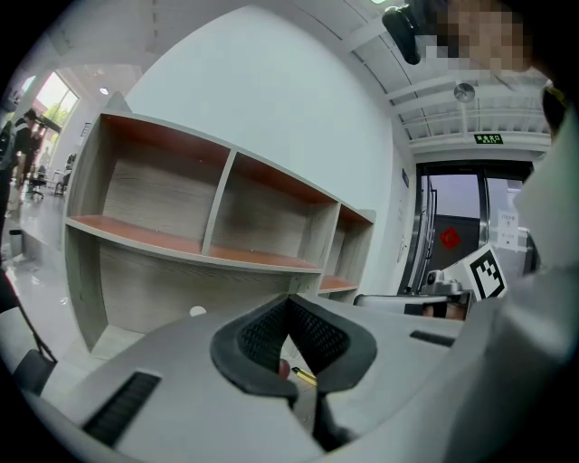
For this image, determine the depth of pixel x=281, y=118. Answer in a sentence.
I'd say 39.4 cm.

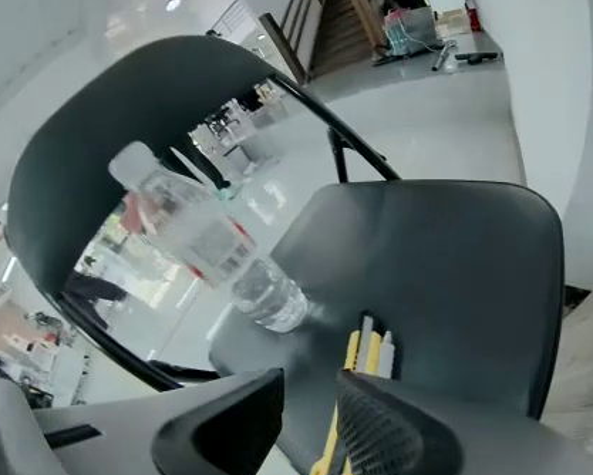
For this image, determine the depth of pixel x=330, y=121. Answer in a sentence.
I'd say 32.7 cm.

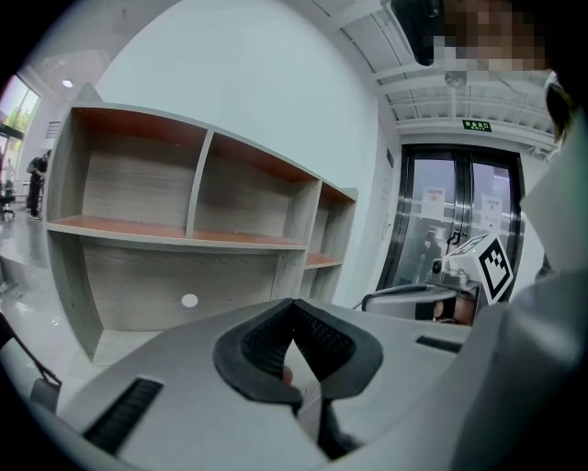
For this image, determine the depth of pixel x=283, y=218. Answer in a sentence.
I'd say 50.0 cm.

